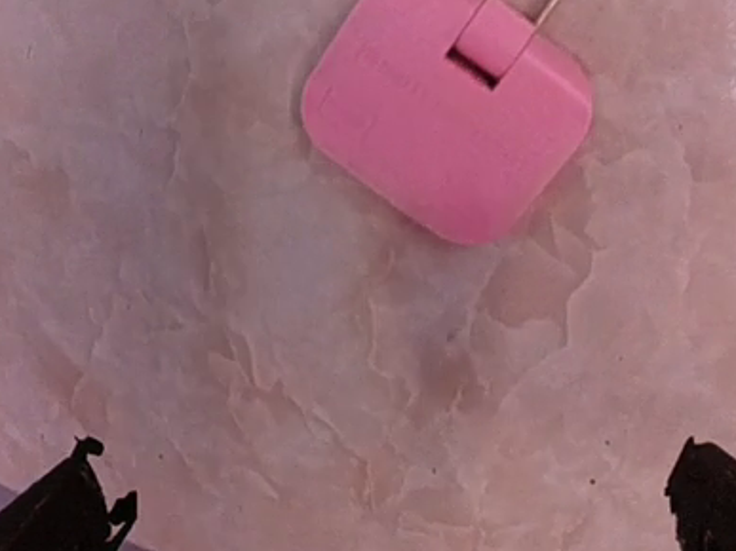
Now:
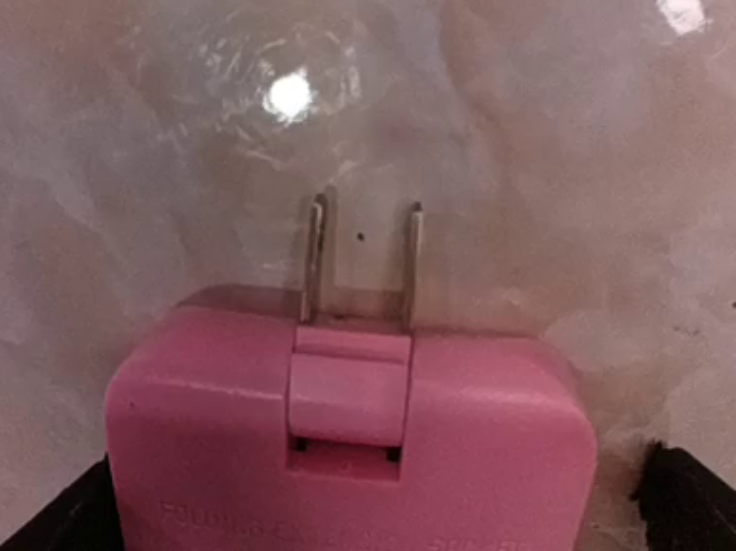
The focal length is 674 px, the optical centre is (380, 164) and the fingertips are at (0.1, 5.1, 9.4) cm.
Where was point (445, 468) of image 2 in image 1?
[517, 97]
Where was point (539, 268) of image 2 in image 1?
[601, 43]
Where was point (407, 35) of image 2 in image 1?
out of view
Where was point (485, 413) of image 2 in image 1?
[549, 81]
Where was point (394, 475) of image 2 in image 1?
[490, 89]
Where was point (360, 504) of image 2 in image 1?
[466, 93]
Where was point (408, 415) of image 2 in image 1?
[515, 61]
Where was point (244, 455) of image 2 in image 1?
[424, 39]
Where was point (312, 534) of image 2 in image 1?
[433, 97]
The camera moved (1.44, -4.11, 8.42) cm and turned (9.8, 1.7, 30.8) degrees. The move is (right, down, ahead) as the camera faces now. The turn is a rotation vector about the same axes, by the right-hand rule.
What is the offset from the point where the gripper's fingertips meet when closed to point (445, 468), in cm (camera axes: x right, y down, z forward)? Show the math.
Match in image 1: (517, 97)
Lens distortion: too large to triangulate
Depth by eye ≈ 7.8 cm
Right of the camera ≈ 0.8 cm
Down from the camera ≈ 3.8 cm
From the fingertips = (right, down, depth) - fingertips = (0.8, 3.8, 7.8) - (0.1, 5.1, 9.4) = (0.7, -1.3, -1.6) cm
Between the fingers? no
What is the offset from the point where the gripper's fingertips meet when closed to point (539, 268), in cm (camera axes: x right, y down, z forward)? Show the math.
Match in image 1: (601, 43)
Lens distortion: too large to triangulate
Depth by eye ≈ 8.8 cm
Right of the camera = (x - centre x) * depth / focal length = (539 - 380) * 8.8 / 674 = 2.1 cm
Down from the camera = (y - centre y) * depth / focal length = (268 - 164) * 8.8 / 674 = 1.4 cm
From the fingertips = (right, down, depth) - fingertips = (2.1, 1.4, 8.8) - (0.1, 5.1, 9.4) = (2.0, -3.7, -0.6) cm
Between the fingers? no
